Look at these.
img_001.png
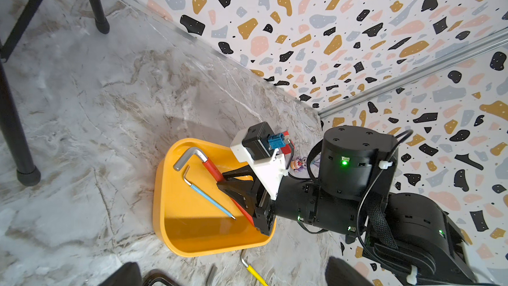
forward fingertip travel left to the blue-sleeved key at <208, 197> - 235 millimetres
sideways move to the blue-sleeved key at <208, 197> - left: 48 millimetres
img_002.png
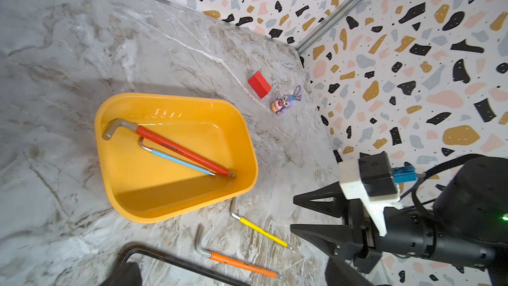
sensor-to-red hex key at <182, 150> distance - 332 millimetres
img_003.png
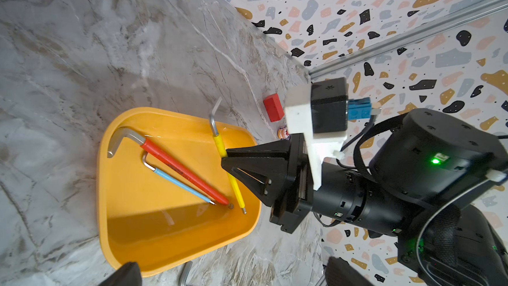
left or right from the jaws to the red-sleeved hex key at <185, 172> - left
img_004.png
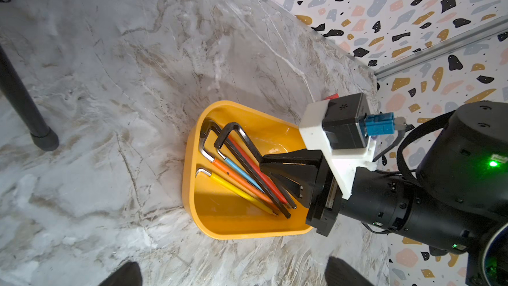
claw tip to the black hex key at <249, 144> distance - 198 millimetres
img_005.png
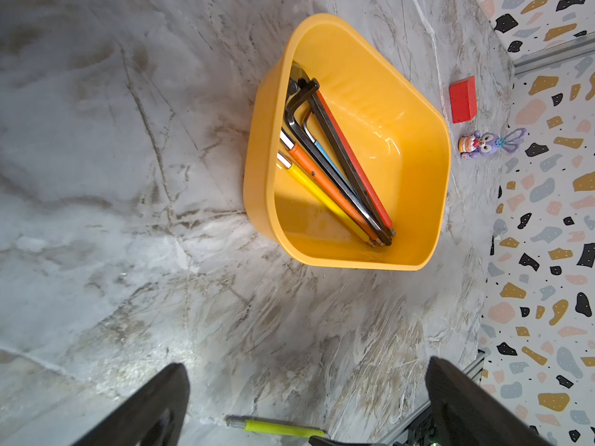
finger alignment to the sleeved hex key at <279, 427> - left: 29 millimetres; down: 195 millimetres
